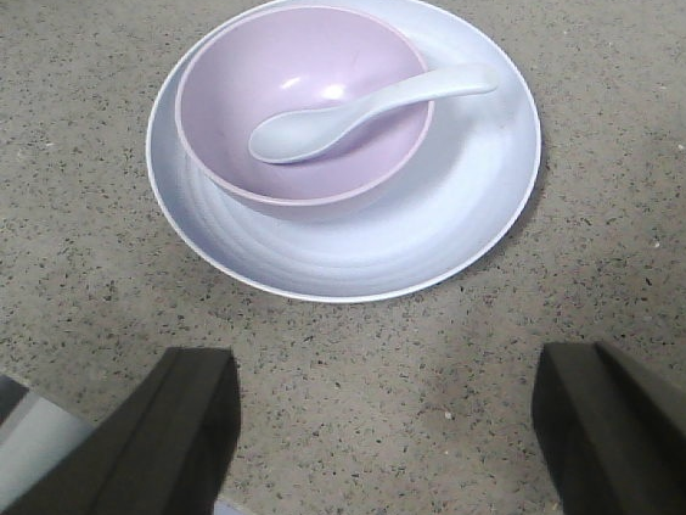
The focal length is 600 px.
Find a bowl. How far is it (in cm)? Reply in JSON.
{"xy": [307, 57], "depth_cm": 36.8}
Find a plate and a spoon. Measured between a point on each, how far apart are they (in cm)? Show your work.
Plate: at (455, 199), depth ≈ 35.1 cm
Spoon: at (293, 136), depth ≈ 36.4 cm
Difference in the image plane ≈ 10.4 cm
Depth difference = 36.4 - 35.1 = 1.3 cm
Total distance = sqrt(difference in the image plane^2 + depth difference^2) = sqrt(10.4^2 + 1.3^2) = 10.5 cm
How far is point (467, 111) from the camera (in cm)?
38.2
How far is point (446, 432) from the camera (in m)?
0.291
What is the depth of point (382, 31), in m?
0.347
